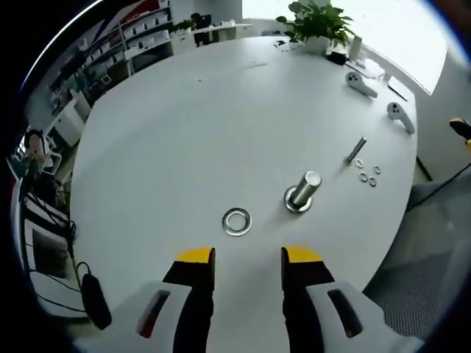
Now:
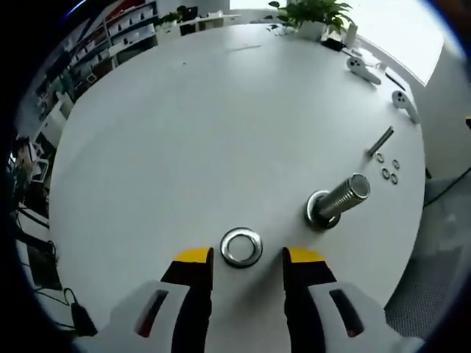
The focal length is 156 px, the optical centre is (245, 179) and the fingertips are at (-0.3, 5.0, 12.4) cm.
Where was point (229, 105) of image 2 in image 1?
[236, 120]
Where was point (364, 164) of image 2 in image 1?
[343, 169]
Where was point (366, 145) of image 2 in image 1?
[347, 153]
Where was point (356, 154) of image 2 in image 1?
[336, 160]
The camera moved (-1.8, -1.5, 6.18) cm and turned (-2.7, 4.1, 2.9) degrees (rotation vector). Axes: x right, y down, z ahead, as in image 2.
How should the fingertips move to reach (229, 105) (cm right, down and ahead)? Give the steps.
In image 1: (236, 120)
Lens distortion: small
With the camera's turn undone = (236, 120) rotated by (2.7, -4.1, -2.9) degrees = (221, 112)
Parallax in x = 221 - 229 = -8 px, too small to triangulate
Depth: about 20.5 cm
Right of the camera: about -2.3 cm
Down from the camera: about -10.6 cm
From the fingertips = (right, down, depth) - fingertips = (-2.3, -10.6, 20.5) - (-0.3, 5.0, 12.4) = (-2.0, -15.6, 8.1) cm
Between the fingers? no
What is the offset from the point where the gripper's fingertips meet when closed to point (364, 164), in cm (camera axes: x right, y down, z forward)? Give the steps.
In image 1: (343, 169)
Lens distortion: too large to triangulate
Depth: about 16.5 cm
Right of the camera: about 16.0 cm
Down from the camera: about -2.0 cm
From the fingertips = (right, down, depth) - fingertips = (16.0, -2.0, 16.5) - (-0.3, 5.0, 12.4) = (16.3, -7.0, 4.1) cm
Between the fingers? no
